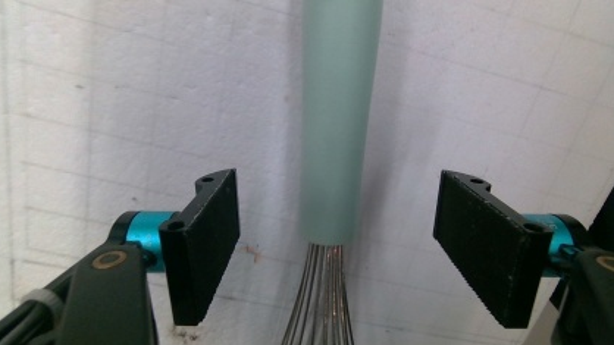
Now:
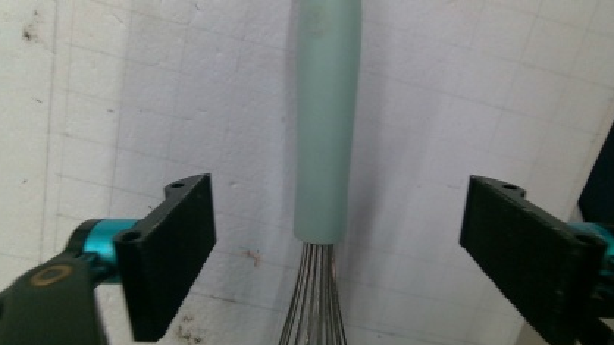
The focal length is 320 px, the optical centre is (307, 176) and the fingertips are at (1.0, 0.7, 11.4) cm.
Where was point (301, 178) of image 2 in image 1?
[308, 171]
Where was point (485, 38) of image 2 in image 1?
[528, 2]
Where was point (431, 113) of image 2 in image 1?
[458, 92]
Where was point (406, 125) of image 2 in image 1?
[428, 106]
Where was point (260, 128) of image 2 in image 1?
[260, 108]
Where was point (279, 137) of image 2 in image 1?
[282, 119]
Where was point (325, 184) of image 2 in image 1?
[337, 177]
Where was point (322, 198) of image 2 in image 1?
[331, 196]
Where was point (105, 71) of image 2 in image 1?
[69, 37]
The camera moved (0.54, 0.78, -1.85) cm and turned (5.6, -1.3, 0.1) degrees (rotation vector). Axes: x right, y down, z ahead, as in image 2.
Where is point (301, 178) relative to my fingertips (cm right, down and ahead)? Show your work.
In image 1: (308, 171)
Lens distortion: small
With the camera's turn undone = (308, 171) rotated by (-5.6, 1.3, -0.1) degrees = (315, 202)
Parallax in y = 202 - 178 = 24 px
Pixels from centre = 202 - 176 = 26 px
Depth = (focal length * move down - pixels from centre * move ahead) / parallax = (320 * 0.78 - 26 * (-1.85)) / 24 = (249.6 - (-48.1)) / 24 = 297.7 / 24 = 12.4 cm
Right of the camera = (x - centre x) * depth / focal length = (301 - 307) * 12.4 / 320 = -0.2 cm
Down from the camera = (y - centre y) * depth / focal length = (178 - 176) * 12.4 / 320 = 0.1 cm
From the fingertips = (right, down, depth) - fingertips = (-0.2, 0.1, 12.4) - (1.0, 0.7, 11.4) = (-1.2, -0.6, 1.0) cm
If I closed now, would that point be between the fingertips? maybe
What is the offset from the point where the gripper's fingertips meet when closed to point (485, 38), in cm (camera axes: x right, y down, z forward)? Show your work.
In image 1: (528, 2)
Lens distortion: small
With the camera's turn undone = (528, 2) rotated by (-5.6, 1.3, -0.1) degrees = (528, 38)
Parallax in x = 528 - 485 = 43 px
Pixels from centre = 528 - 307 = 221 px
Depth = (focal length * move right - pixels from centre * move ahead) / parallax = (320 * 0.54 - 221 * (-1.85)) / 43 = (172.8 - (-408.85)) / 43 = 581.65 / 43 = 13.5 cm
Right of the camera = (x - centre x) * depth / focal length = (485 - 307) * 13.5 / 320 = 7.5 cm
Down from the camera = (y - centre y) * depth / focal length = (38 - 176) * 13.5 / 320 = -5.8 cm
From the fingertips = (right, down, depth) - fingertips = (7.5, -5.8, 13.5) - (1.0, 0.7, 11.4) = (6.5, -6.5, 2.1) cm
If I closed now, would that point be between the fingertips? no
